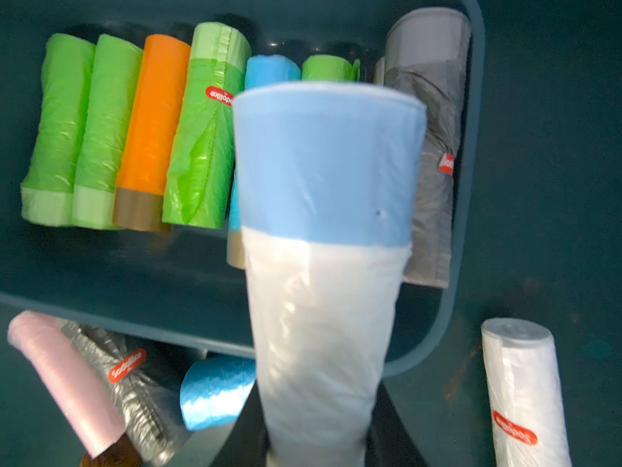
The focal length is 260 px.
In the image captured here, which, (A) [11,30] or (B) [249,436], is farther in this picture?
(A) [11,30]

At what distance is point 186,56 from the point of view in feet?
0.654

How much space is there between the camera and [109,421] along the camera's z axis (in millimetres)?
215

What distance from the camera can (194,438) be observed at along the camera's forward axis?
0.244 metres

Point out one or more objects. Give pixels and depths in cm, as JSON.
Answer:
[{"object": "white roll", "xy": [325, 243], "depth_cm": 5.8}]

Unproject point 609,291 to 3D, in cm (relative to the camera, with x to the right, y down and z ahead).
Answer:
(24.7, 4.5, 22.8)

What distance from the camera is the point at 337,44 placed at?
0.222m

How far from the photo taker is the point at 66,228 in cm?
23.1

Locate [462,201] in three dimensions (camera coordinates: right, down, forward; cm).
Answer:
(9.0, -1.8, 15.9)

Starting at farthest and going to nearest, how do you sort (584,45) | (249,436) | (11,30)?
1. (584,45)
2. (11,30)
3. (249,436)

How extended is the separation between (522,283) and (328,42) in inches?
10.02

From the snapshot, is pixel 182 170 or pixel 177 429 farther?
pixel 177 429

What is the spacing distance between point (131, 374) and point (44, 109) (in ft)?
0.696

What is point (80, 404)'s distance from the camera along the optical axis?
21.2 cm

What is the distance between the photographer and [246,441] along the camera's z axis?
0.216 feet

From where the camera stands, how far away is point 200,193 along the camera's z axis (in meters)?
0.187

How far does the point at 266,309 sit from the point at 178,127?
0.182m

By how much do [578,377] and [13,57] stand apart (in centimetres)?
50.6
